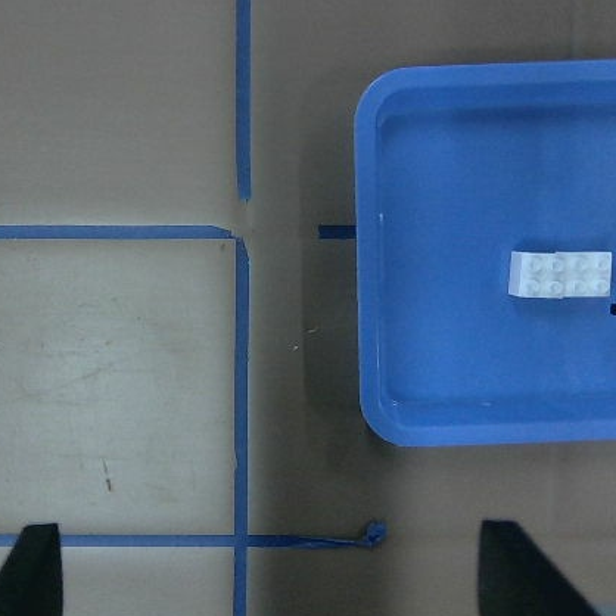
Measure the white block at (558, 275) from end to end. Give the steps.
Actual size ≈ 7.0 cm
Endpoints: (510, 275), (610, 275)
Apparent size = 610 − 510 = 100 px
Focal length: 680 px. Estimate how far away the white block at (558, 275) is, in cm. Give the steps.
Depth = focal length × actual size / apparent size = 680 × 7.0 / 100 = 47.6 cm
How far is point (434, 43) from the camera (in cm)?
49.3
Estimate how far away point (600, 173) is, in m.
0.500
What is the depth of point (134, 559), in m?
0.534
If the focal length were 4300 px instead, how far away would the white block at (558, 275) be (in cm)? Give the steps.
Depth = focal length × actual size / apparent size = 4300 × 7.0 / 100 = 301.0 cm
